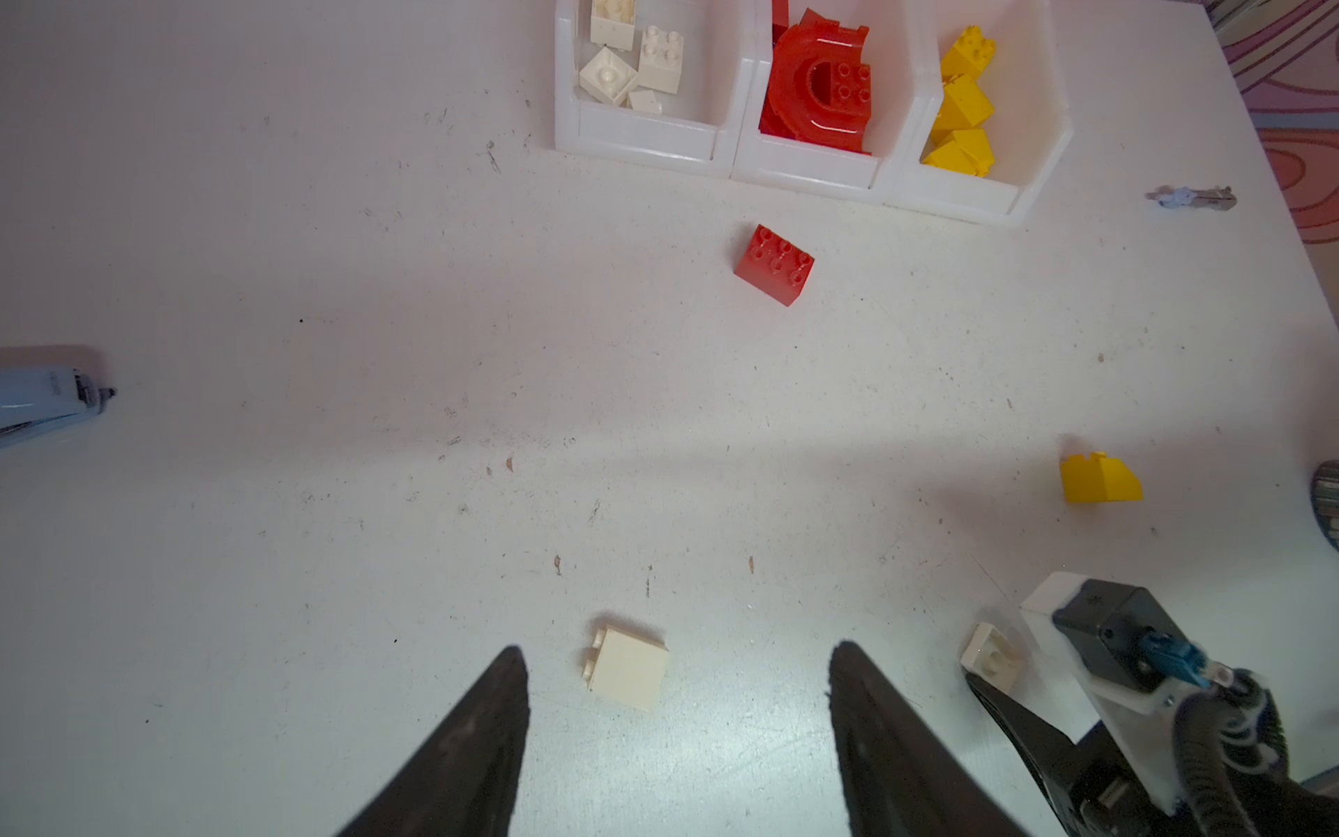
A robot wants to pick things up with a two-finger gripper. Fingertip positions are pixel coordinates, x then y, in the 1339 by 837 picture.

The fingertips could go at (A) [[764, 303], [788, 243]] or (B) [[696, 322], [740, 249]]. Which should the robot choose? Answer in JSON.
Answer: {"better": "A", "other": "finger_hits_object"}

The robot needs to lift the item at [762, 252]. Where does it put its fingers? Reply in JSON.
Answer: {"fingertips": [[755, 307], [795, 239]]}

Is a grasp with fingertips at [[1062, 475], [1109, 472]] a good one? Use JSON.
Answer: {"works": true}

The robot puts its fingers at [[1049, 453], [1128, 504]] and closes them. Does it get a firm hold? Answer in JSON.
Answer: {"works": true}

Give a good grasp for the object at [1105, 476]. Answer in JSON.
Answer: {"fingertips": [[1077, 440], [1096, 517]]}

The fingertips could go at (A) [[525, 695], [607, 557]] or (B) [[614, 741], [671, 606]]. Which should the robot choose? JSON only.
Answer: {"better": "B", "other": "misses"}

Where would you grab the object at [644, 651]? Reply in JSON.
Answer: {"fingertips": [[606, 715], [641, 612]]}

